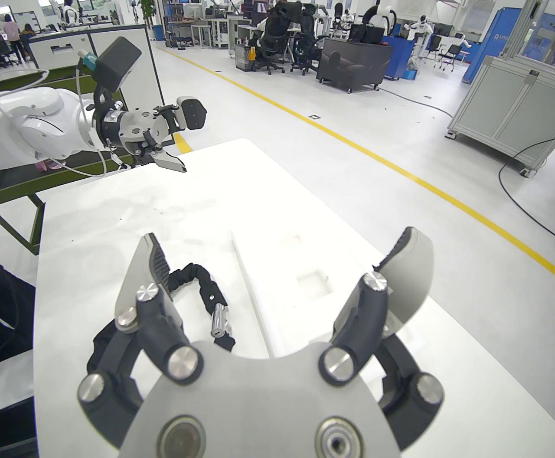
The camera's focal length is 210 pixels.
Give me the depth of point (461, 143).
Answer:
2245 millimeters.
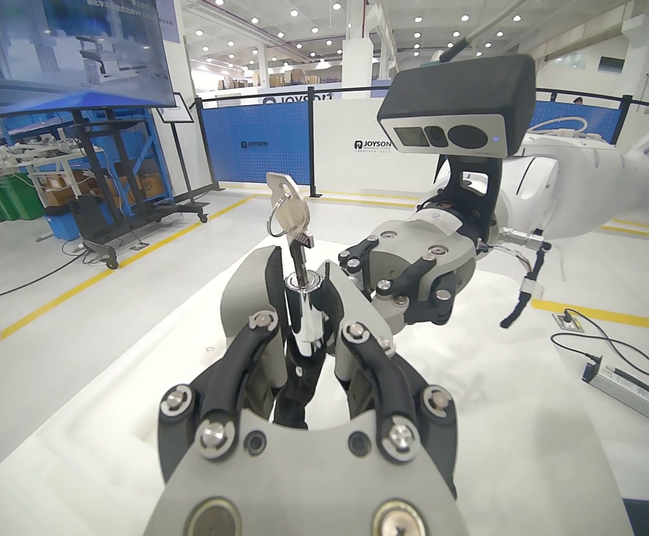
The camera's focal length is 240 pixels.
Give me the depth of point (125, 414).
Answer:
236 millimeters.
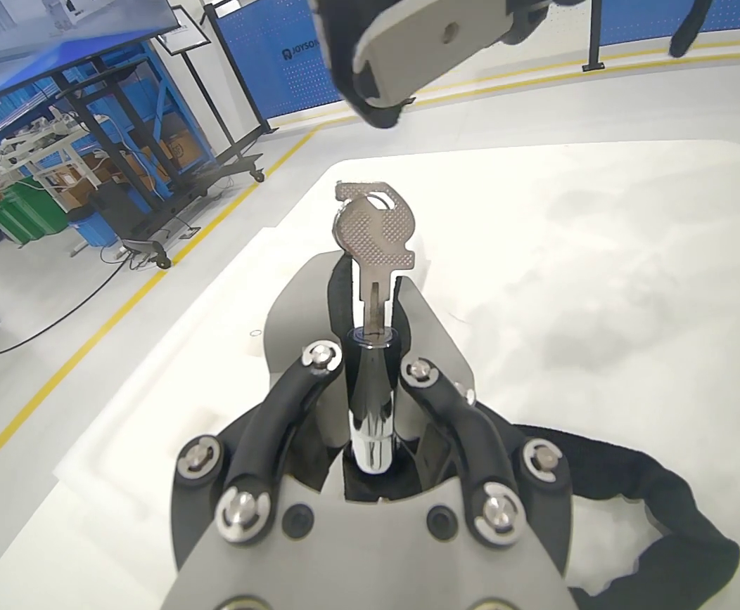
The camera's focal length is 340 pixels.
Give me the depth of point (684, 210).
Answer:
316 millimeters.
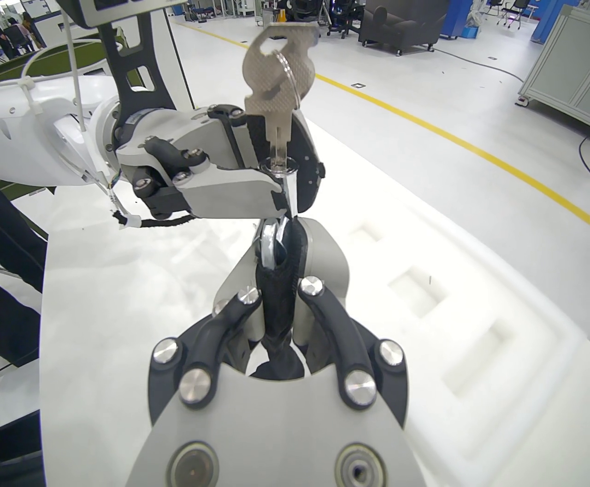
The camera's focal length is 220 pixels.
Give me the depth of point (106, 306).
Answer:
295 millimeters.
